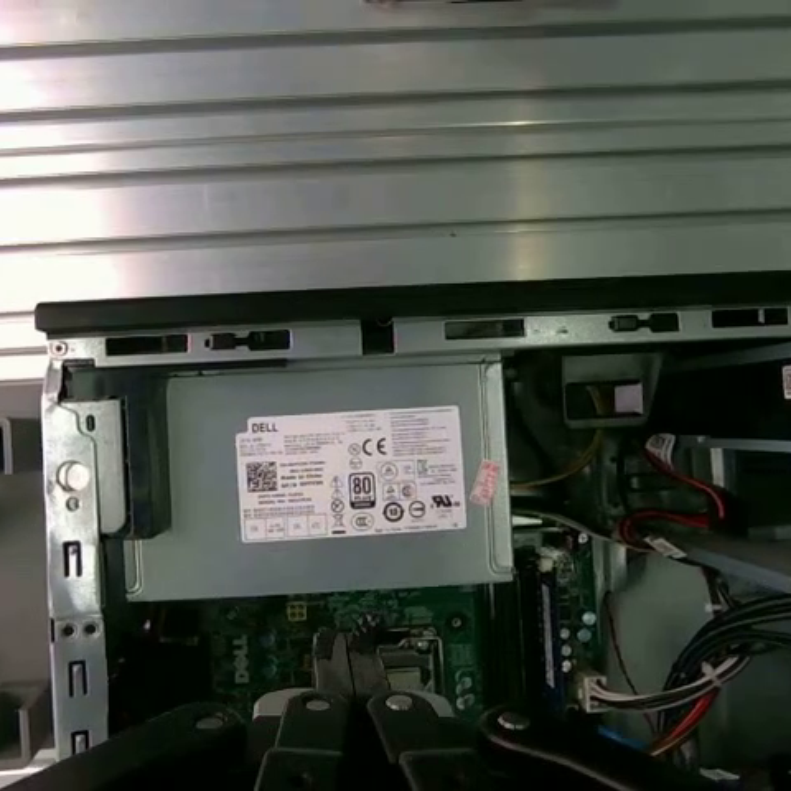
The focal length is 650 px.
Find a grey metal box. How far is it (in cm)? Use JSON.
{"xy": [201, 559], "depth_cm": 22.0}
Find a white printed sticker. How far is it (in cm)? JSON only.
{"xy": [336, 473], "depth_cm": 22.2}
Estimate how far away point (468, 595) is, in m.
0.361
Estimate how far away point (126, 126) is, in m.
0.380
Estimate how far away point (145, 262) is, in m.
0.379
